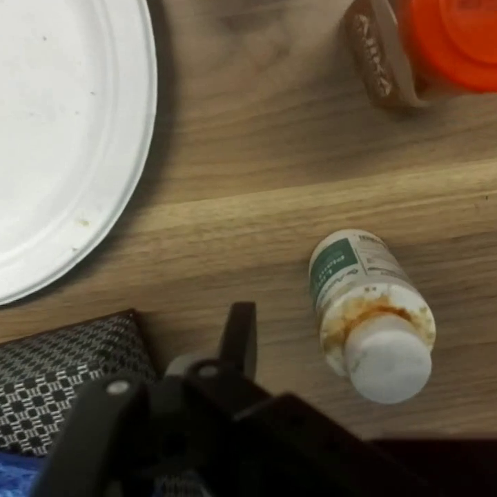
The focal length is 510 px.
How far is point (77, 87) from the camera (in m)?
0.221
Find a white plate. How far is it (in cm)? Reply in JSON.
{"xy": [5, 85], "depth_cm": 22.0}
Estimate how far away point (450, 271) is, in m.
0.254
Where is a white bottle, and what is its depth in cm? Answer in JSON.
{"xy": [370, 306], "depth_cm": 17.7}
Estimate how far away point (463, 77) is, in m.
0.125
